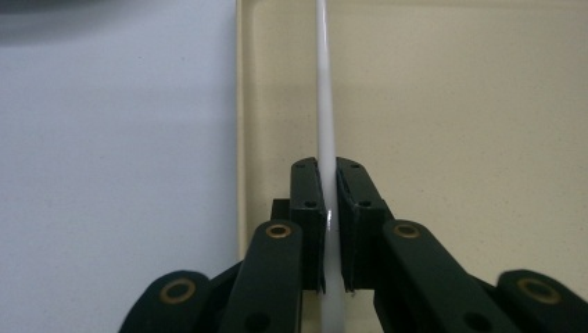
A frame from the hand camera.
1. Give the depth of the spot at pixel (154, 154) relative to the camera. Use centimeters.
Roughly 12.1 cm
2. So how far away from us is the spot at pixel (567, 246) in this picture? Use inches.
Roughly 4.6 in
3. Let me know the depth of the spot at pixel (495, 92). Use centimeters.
Roughly 15.5 cm
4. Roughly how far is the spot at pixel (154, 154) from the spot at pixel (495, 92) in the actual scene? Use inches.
Roughly 6.6 in
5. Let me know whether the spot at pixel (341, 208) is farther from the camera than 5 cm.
Yes
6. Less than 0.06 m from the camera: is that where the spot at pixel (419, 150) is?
No
